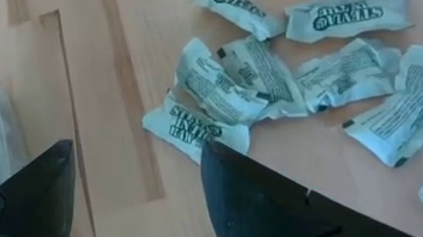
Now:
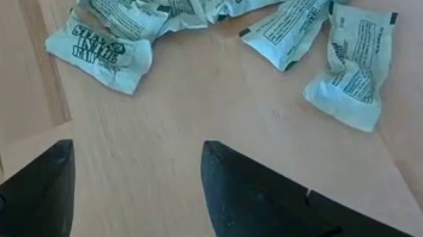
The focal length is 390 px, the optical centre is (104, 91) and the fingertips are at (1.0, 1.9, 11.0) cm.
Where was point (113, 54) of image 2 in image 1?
[209, 136]
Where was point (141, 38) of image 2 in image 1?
[239, 123]
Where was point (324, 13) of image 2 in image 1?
out of view
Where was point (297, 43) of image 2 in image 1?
[408, 139]
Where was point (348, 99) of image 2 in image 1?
out of view
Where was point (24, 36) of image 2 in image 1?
[121, 110]
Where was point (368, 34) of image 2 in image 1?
out of view
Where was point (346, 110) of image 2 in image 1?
out of view
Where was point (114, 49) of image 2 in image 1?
[211, 131]
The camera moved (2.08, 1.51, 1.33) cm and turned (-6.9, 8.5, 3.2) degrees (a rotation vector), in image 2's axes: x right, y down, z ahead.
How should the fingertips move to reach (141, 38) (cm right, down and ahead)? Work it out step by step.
In image 1: (239, 123)
Lens distortion: small
With the camera's turn undone = (239, 123) rotated by (6.9, -8.5, -3.2) degrees = (177, 70)
Parallax in x = 177 - 141 = 36 px
Pixels from centre = 177 - 104 = 73 px
Depth = (focal length * move right - pixels from centre * move ahead) / parallax = (390 * 2.08 - 73 * 1.33) / 36 = (811.2 - 97.09) / 36 = 714.11 / 36 = 19.8 cm
Right of the camera = (x - centre x) * depth / focal length = (141 - 104) * 19.8 / 390 = 1.9 cm
Down from the camera = (y - centre y) * depth / focal length = (38 - 91) * 19.8 / 390 = -2.7 cm
From the fingertips = (right, down, depth) - fingertips = (1.9, -2.7, 19.8) - (1.0, 1.9, 11.0) = (0.9, -4.6, 8.8) cm
Between the fingers? no
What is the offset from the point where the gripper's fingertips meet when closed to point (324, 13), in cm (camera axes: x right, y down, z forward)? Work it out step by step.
In image 1: out of view, so can't triangulate
Depth by eye ≈ 17.8 cm
Right of the camera = (x - centre x) * depth / focal length = (324 - 104) * 17.8 / 390 = 10.0 cm
Down from the camera = (y - centre y) * depth / focal length = (13 - 91) * 17.8 / 390 = -3.6 cm
From the fingertips = (right, down, depth) - fingertips = (10.0, -3.6, 17.8) - (1.0, 1.9, 11.0) = (9.0, -5.5, 6.8) cm
Between the fingers? no
